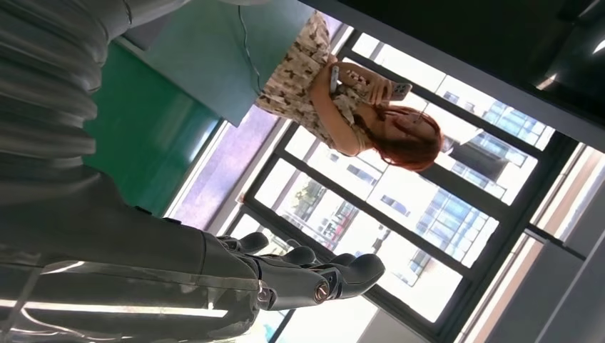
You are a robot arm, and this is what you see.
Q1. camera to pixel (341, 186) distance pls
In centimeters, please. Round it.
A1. ~274 centimeters

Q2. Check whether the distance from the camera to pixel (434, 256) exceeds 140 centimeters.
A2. Yes

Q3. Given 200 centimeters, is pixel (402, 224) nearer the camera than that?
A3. No

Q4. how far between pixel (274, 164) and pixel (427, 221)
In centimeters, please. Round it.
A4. ~142 centimeters

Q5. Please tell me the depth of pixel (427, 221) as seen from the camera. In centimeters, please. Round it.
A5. ~252 centimeters

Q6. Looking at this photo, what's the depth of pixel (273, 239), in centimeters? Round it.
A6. ~277 centimeters

